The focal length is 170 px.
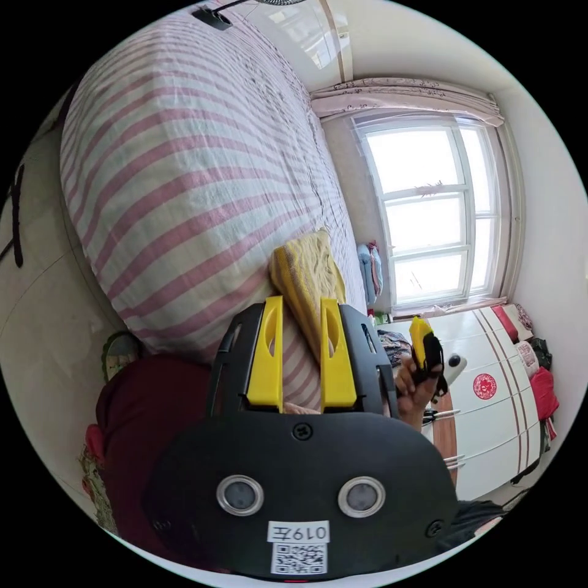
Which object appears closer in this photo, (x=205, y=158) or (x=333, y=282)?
(x=205, y=158)

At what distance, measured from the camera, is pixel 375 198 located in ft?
6.621

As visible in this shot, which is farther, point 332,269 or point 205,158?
point 332,269

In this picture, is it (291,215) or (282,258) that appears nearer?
(282,258)

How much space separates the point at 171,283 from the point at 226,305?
0.063 m

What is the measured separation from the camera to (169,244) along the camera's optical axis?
12.9 cm

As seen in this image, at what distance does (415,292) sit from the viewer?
302.2 cm

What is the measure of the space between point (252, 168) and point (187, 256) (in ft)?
0.544

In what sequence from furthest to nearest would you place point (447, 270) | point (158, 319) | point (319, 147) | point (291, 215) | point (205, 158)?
point (447, 270), point (319, 147), point (291, 215), point (158, 319), point (205, 158)

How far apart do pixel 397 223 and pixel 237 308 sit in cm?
309.7

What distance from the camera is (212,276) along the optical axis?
0.162m

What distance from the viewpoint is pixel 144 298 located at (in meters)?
0.141

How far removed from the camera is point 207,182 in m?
0.134

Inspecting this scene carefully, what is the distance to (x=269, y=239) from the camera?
23.8 centimetres

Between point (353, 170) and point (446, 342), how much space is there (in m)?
2.833

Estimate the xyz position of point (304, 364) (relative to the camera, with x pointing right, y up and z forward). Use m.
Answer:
(0.013, -0.116, 0.288)

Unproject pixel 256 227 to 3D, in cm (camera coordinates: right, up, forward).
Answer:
(-5.1, 9.0, 20.8)

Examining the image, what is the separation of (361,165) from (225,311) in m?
2.555

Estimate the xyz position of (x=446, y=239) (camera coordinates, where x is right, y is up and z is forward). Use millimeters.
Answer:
(2672, 1030, 2261)

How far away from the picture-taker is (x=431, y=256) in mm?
2507

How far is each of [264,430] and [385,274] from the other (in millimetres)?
3036

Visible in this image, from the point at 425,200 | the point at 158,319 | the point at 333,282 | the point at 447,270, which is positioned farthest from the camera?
the point at 447,270

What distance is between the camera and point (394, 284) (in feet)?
9.372
